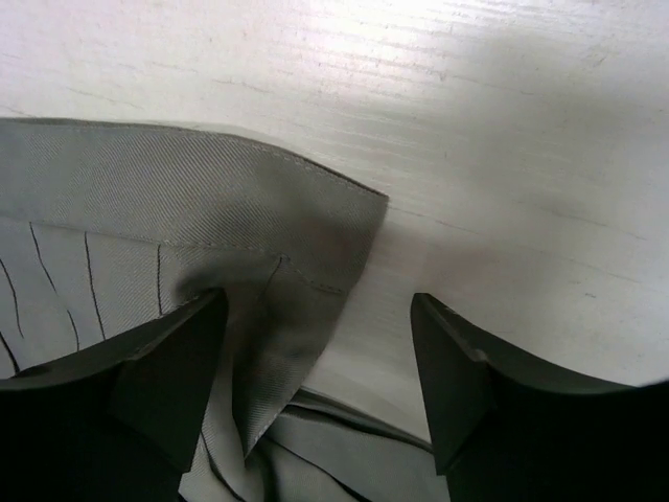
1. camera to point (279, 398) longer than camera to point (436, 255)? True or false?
true
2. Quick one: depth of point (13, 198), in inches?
approx. 6.2 in
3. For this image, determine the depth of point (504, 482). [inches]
approx. 2.8 in
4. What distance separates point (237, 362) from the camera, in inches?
approx. 6.4 in
